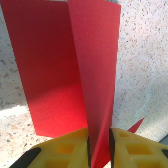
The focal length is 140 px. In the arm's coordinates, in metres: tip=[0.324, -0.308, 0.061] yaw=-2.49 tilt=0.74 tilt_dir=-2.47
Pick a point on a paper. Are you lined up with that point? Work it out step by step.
Paper: pixel (57, 70)
Spot straight below the gripper: (68, 106)
Offset right in the picture ≈ -0.005 m
Offset up in the picture ≈ 0.035 m
Picture right, in the arm's axes = (cos(yaw), sin(yaw)) = (cos(-2.49), sin(-2.49)) = (-0.795, -0.606)
Picture up, in the arm's axes = (-sin(yaw), cos(yaw)) = (0.606, -0.795)
Move = offset right * picture right + offset up * picture up = -0.005 * (-0.795, -0.606) + 0.035 * (0.606, -0.795) = (0.025, -0.025) m
Goal = tip + move = (0.324, -0.308) + (0.025, -0.025) = (0.349, -0.333) m
Length of the move = sqrt(0.025^2 + (-0.025)^2) = 0.035 m
Lined up (within 0.02 m)? 0.035 >= 0.02, so no
